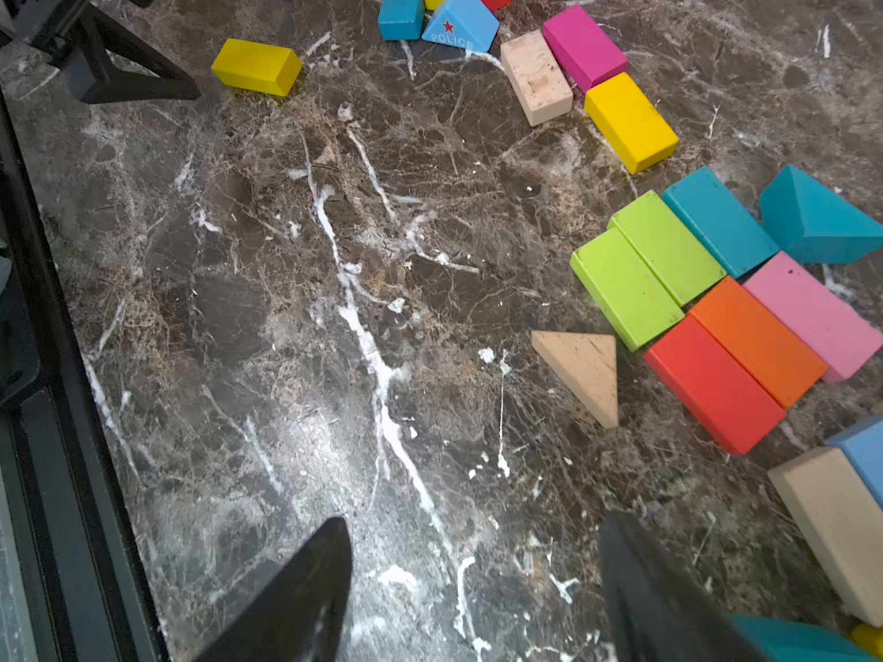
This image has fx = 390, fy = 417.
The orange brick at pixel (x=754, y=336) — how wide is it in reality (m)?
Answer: 0.029 m, roughly.
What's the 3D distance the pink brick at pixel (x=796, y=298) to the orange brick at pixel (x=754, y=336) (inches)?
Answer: It's about 1.2 in.
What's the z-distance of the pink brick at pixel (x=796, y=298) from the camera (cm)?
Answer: Somewhere near 19.7 cm.
